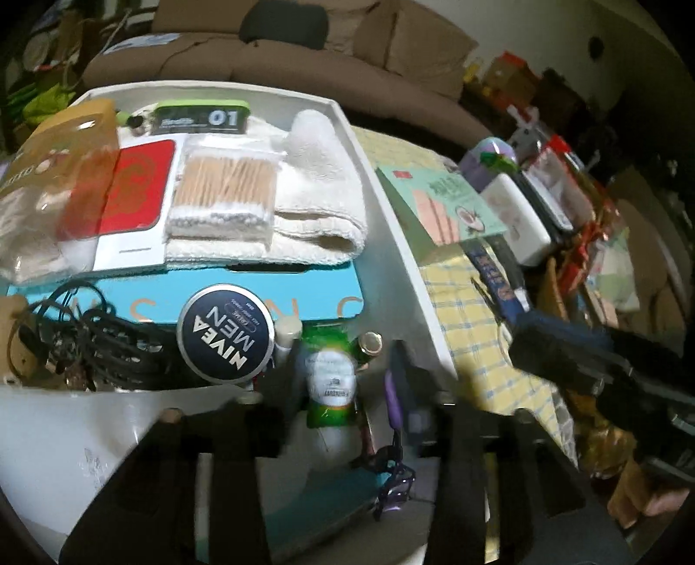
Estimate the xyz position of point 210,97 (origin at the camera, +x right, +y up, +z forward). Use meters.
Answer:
(-0.142, 0.192, 0.206)

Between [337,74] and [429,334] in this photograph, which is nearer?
[429,334]

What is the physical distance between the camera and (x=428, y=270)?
312 mm

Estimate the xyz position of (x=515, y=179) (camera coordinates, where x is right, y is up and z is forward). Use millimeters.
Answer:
(316, 189, 403)

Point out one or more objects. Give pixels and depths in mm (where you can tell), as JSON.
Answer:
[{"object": "purple eyelash curler", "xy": [393, 435]}, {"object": "green-capped bottle", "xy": [328, 383], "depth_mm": 128}, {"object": "white tray", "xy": [393, 226], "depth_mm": 172}, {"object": "Nivea tin", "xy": [226, 333], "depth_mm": 135}, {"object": "towel", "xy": [322, 204], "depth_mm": 186}]

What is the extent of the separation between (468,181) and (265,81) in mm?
684

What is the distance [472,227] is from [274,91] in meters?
0.296

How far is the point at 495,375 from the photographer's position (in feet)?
0.891

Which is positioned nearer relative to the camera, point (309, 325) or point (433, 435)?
point (433, 435)

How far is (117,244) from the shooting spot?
0.124 metres

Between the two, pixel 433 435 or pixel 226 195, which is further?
pixel 226 195

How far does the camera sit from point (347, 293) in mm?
195

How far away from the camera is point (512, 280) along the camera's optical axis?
385mm

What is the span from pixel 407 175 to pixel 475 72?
1.867 meters

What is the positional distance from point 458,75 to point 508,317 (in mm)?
1556

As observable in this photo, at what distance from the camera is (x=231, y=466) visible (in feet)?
0.158

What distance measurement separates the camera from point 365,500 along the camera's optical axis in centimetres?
11.1

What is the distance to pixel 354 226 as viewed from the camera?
0.605ft
